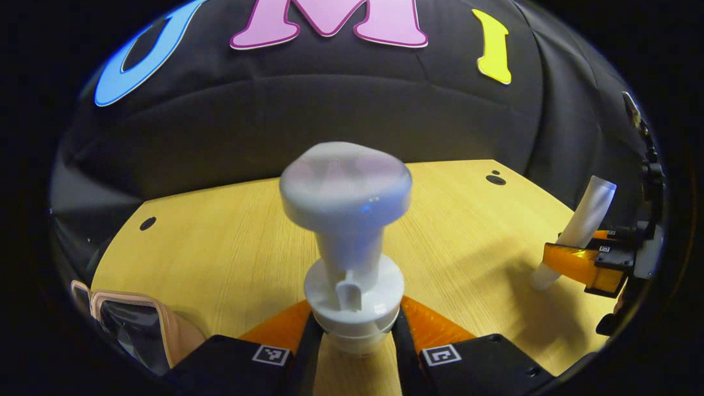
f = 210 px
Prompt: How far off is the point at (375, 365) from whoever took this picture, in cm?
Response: Maybe 12.1 cm.

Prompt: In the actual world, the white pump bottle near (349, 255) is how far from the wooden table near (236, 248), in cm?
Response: Roughly 27.0 cm in a straight line.

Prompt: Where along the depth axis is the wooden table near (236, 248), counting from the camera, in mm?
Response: Close to 267 mm.

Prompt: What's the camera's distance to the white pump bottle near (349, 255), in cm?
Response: I'd say 6.7 cm.

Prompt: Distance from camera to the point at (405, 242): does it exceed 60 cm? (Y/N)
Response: N

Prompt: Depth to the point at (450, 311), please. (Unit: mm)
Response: 167 mm, roughly.

